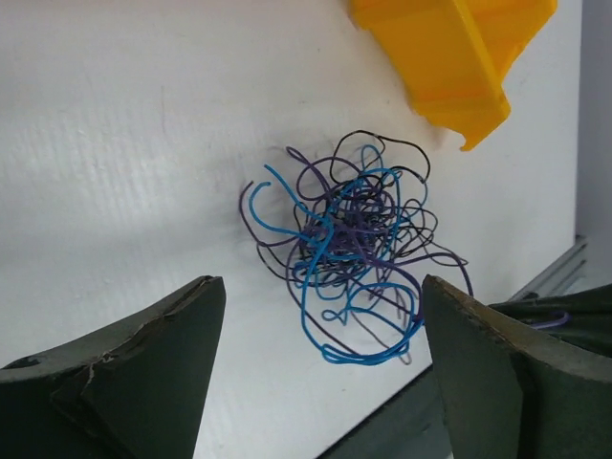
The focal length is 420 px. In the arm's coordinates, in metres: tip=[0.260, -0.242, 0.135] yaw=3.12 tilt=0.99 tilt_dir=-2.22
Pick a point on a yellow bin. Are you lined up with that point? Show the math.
Yellow bin: at (453, 42)
Where the gripper would land, going straight down: (190, 246)
Error right in the picture: about 0.153 m
Error up in the picture: about 0.126 m
Picture right, in the arm's axes = (cos(yaw), sin(yaw)) = (cos(3.12), sin(3.12)) = (-1.000, 0.022)
Picture up, in the arm's axes = (-sin(yaw), cos(yaw)) = (-0.022, -1.000)
Move = error right * picture right + error up * picture up = 0.153 * (-1.000, 0.022) + 0.126 * (-0.022, -1.000) = (-0.156, -0.123) m
New position = tip + move = (0.260, -0.242) + (-0.156, -0.123) = (0.104, -0.365) m
Distance to move = sqrt((-0.156)^2 + (-0.123)^2) = 0.199 m
Lined up (within 0.02 m)? 0.199 >= 0.02, so no
